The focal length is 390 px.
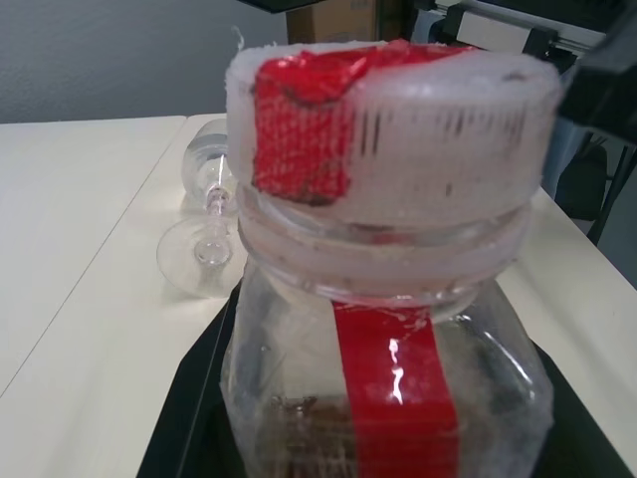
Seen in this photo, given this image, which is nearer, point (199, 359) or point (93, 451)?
point (199, 359)

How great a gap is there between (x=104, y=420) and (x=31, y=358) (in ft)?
0.247

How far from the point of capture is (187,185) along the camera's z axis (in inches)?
12.82

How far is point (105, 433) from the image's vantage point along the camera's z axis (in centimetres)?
20.2

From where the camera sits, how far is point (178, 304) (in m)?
0.270

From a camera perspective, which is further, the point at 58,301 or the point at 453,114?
the point at 58,301

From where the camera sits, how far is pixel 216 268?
29.1 cm

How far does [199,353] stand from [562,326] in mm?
253

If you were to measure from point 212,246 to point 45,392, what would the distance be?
0.139 meters

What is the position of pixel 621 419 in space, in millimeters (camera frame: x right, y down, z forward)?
(157, 93, 202)

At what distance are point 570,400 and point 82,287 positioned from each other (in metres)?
0.310

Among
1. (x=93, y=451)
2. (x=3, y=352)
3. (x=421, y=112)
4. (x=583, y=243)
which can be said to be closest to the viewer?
(x=421, y=112)

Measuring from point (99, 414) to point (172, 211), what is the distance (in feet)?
0.628

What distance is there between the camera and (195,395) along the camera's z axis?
2.39 inches

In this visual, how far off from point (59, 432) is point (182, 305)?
0.096 m

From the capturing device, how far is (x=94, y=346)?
246 millimetres

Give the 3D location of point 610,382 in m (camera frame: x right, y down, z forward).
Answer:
(0.163, 0.079, 0.217)

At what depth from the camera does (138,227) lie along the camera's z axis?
341mm

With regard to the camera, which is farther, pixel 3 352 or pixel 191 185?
pixel 191 185

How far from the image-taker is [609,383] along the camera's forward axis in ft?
0.712

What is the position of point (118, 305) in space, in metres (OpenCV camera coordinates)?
(-0.139, 0.044, 0.272)

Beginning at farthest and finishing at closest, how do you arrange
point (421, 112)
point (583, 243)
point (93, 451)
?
point (583, 243) → point (93, 451) → point (421, 112)

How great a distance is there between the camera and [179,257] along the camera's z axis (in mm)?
302
